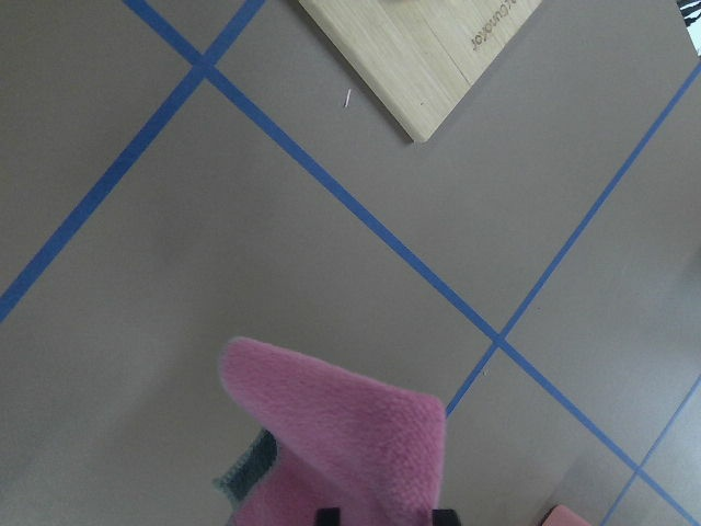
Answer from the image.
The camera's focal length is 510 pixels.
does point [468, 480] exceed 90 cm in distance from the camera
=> no
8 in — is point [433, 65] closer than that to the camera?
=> no
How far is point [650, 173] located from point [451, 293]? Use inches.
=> 11.5
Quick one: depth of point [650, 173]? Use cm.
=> 58.6
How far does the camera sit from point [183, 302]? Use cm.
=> 38.5
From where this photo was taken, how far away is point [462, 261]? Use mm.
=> 495
